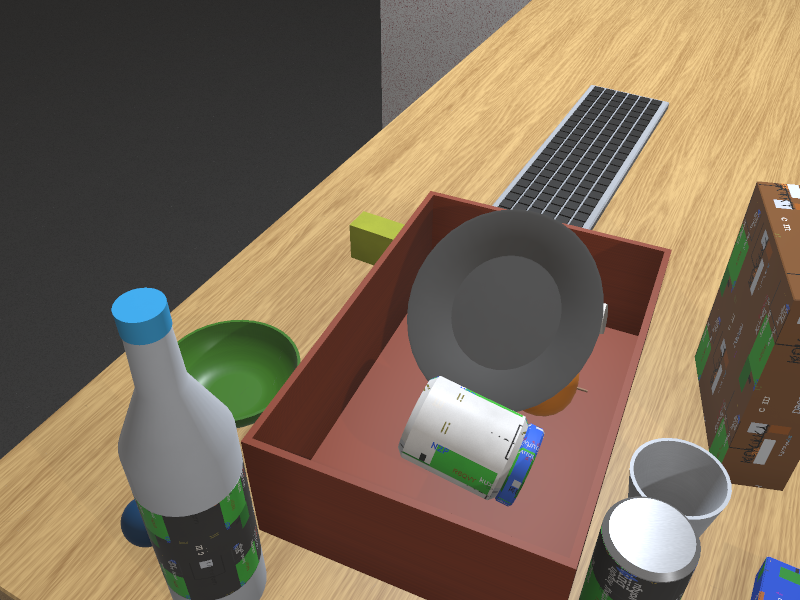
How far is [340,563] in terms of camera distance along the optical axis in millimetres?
646

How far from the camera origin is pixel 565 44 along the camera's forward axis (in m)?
1.45

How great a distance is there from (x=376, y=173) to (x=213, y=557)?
672 millimetres

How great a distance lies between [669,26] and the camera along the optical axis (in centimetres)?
151.1

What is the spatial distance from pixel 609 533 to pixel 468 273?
31.2 cm

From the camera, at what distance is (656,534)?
53.0cm

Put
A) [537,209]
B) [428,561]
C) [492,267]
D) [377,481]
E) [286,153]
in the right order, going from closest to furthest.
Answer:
1. [428,561]
2. [377,481]
3. [492,267]
4. [537,209]
5. [286,153]

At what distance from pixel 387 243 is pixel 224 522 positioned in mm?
452

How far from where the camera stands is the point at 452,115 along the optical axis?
123.6 cm

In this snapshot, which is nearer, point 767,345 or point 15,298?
point 767,345

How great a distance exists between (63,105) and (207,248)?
1234mm

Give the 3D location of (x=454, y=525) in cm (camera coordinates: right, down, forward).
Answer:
(3.8, 15.7, 54.1)

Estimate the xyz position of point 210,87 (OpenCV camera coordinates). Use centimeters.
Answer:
(-80.8, -90.6, 331.5)

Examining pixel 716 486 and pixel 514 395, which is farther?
pixel 514 395

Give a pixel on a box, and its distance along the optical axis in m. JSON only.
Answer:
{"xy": [756, 346], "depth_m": 0.635}

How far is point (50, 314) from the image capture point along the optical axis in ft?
7.30

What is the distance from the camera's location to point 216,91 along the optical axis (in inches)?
129.39

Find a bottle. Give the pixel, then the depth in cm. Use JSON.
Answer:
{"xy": [185, 464], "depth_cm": 48.3}

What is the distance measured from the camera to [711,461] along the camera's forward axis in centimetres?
63.6
